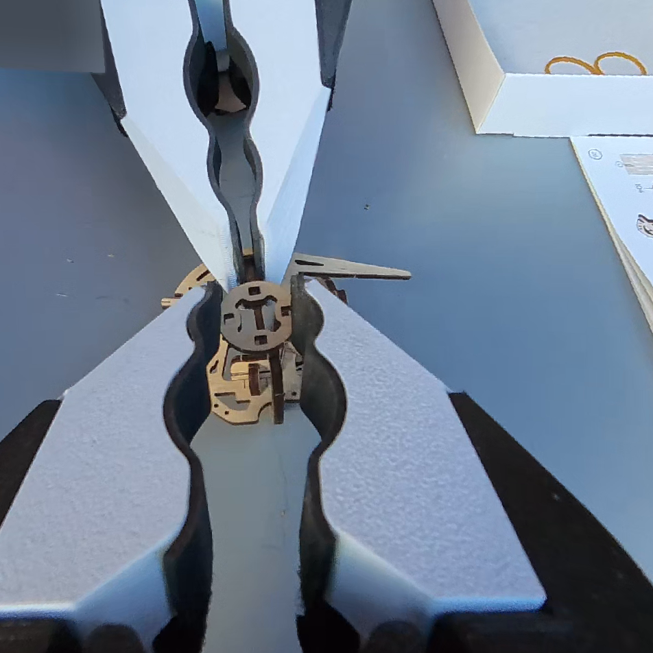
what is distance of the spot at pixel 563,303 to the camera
24.0 centimeters
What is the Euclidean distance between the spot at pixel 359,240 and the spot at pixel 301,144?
8.4 centimeters
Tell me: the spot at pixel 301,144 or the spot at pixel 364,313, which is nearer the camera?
The spot at pixel 301,144
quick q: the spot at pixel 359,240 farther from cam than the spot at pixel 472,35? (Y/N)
N
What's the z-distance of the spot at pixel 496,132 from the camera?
28.3 centimeters
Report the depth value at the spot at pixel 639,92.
27.3 centimeters
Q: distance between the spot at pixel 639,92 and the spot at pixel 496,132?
6.2 centimeters
